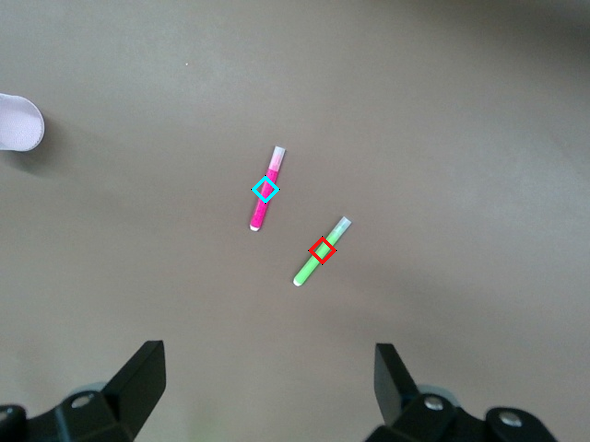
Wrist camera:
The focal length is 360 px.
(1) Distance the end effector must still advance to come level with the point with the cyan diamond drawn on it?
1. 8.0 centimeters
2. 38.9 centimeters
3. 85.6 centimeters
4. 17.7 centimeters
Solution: 2.
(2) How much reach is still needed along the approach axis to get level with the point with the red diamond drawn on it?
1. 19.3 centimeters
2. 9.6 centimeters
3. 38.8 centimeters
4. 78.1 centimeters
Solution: 3.
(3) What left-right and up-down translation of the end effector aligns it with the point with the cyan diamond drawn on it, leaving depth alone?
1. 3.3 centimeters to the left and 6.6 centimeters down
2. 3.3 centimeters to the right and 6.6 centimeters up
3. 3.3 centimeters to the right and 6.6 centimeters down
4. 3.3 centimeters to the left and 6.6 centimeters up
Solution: 4.
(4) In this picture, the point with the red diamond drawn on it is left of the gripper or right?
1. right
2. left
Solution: 1.
